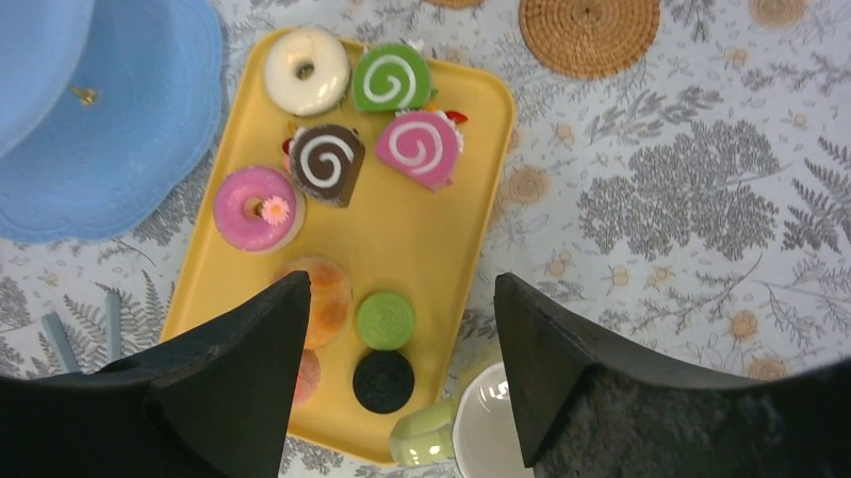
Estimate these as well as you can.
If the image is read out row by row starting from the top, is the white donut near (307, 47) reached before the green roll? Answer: yes
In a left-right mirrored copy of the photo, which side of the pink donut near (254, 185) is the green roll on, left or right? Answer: left
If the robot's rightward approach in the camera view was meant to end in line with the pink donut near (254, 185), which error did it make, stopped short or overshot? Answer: overshot
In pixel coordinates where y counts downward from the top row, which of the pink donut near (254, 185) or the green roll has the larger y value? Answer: the green roll
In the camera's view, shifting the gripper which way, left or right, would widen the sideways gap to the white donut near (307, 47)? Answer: right
